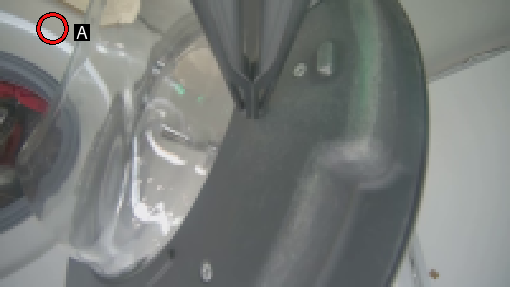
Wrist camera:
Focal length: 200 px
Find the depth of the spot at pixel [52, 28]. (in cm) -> about 36.4 centimetres
